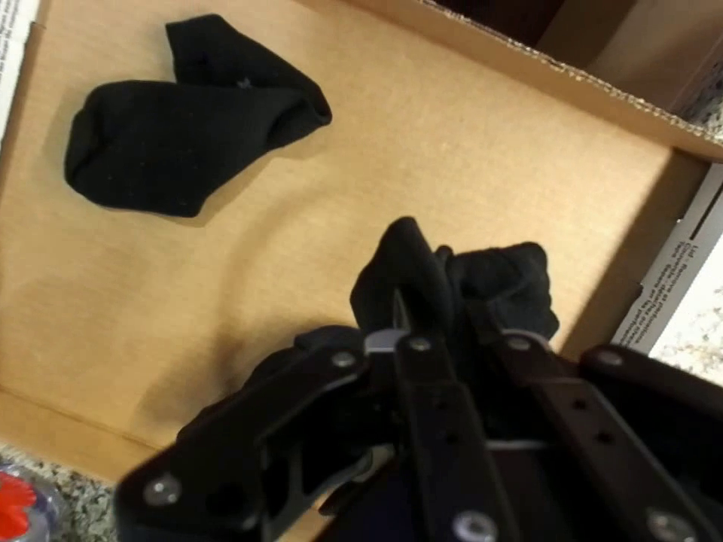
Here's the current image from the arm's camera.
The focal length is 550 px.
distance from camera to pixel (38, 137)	32.4 cm.
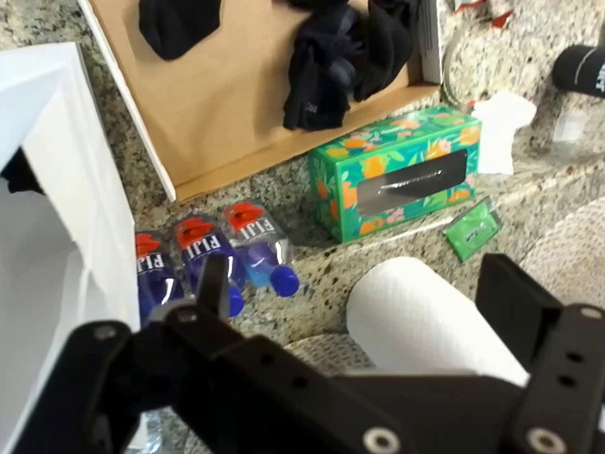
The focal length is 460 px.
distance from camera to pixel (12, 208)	50.1 cm.
